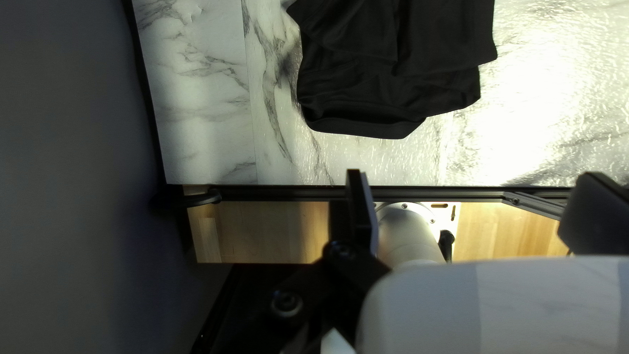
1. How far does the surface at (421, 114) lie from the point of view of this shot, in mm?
517 millimetres.
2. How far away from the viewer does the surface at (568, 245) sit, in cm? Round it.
14 centimetres.
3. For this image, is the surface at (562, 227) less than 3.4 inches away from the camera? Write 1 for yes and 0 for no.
0
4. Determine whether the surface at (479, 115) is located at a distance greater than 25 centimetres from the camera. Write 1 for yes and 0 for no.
1
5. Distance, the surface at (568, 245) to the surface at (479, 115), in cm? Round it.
44 centimetres.
